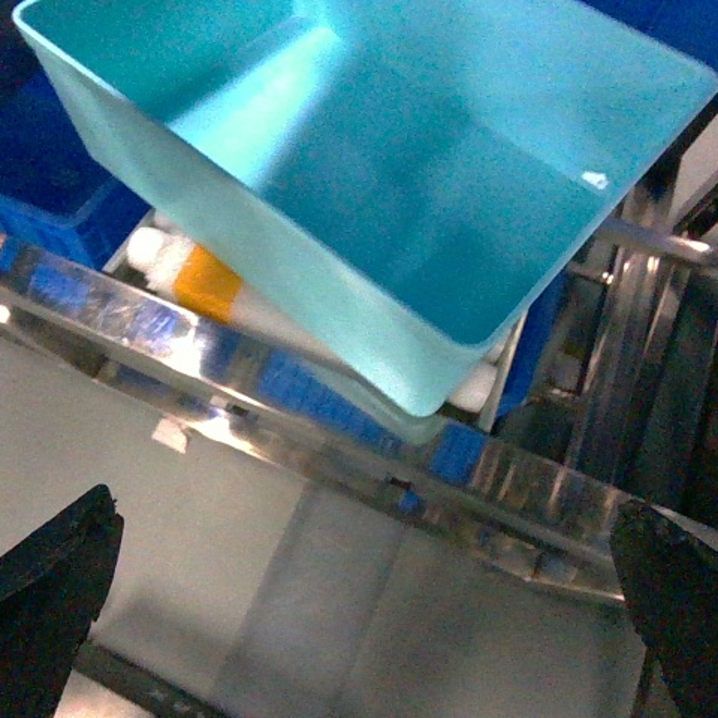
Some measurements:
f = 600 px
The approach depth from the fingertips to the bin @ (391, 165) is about 371 mm.
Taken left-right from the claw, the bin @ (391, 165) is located 42 mm right.
